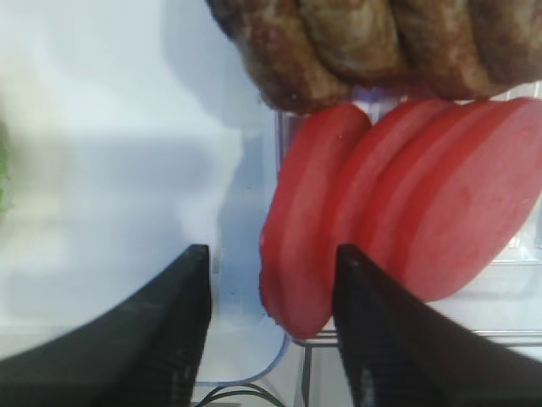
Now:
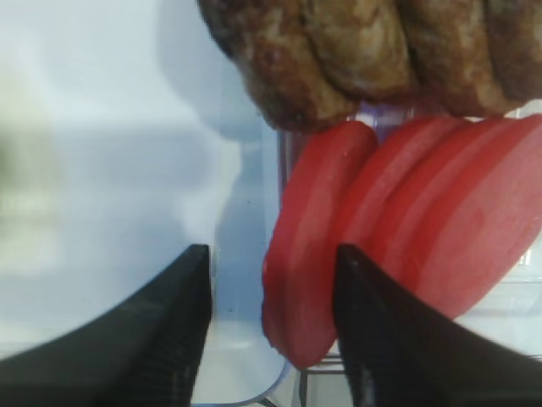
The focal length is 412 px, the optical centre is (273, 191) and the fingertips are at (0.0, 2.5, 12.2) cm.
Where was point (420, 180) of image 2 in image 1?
[409, 158]
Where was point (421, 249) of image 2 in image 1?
[410, 226]
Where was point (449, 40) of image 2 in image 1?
[434, 23]
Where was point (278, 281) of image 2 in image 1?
[274, 252]
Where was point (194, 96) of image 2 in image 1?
[197, 85]
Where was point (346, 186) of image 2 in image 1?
[340, 166]
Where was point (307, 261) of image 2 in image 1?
[302, 235]
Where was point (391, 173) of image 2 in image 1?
[382, 152]
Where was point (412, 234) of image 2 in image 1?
[401, 211]
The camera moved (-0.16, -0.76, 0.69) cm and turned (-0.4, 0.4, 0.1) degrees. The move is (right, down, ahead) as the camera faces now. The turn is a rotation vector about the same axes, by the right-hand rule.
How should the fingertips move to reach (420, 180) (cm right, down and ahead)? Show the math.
Match in image 1: (409, 158)
Lens distortion: small
Corrected for the turn = (409, 158) rotated by (0.4, -0.4, -0.1) degrees = (406, 155)
Parallax in y = 155 − 180 = -25 px
Pixels from centre = 155 − 191 = -36 px
Depth = (focal length × move down − pixels from centre × move ahead) ÷ parallax = (412 × (-0.76) − (-36) × 0.69) ÷ (-25) = (-313.12 − (-24.84)) ÷ (-25) = -288.28 ÷ (-25) = 11.5 cm
Right of the camera = (x − centre x) × depth ÷ focal length = (420 − 273) × 11.5 ÷ 412 = 4.1 cm
Down from the camera = (y − centre y) × depth ÷ focal length = (180 − 191) × 11.5 ÷ 412 = -0.3 cm
Offset = (right, down, depth) − fingertips = (4.1, -0.3, 11.5) − (0.0, 2.5, 12.2) = (4.1, -2.8, -0.7) cm
Between the fingers? no
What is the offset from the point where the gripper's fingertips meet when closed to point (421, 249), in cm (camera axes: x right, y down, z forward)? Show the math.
Match in image 1: (410, 226)
Lens distortion: small
Corrected for the turn = (410, 226) rotated by (0.4, -0.4, -0.1) degrees = (407, 223)
Parallax in y = 223 − 249 = -26 px
Pixels from centre = 223 − 191 = 32 px
Depth = (focal length × move down − pixels from centre × move ahead) ÷ parallax = (412 × (-0.76) − 32 × 0.69) ÷ (-26) = (-313.12 − 22.08) ÷ (-26) = -335.2 ÷ (-26) = 12.9 cm
Right of the camera = (x − centre x) × depth ÷ focal length = (421 − 273) × 12.9 ÷ 412 = 4.6 cm
Down from the camera = (y − centre y) × depth ÷ focal length = (249 − 191) × 12.9 ÷ 412 = 1.8 cm
Offset = (right, down, depth) − fingertips = (4.6, 1.8, 12.9) − (0.0, 2.5, 12.2) = (4.6, -0.7, 0.7) cm
Between the fingers? maybe
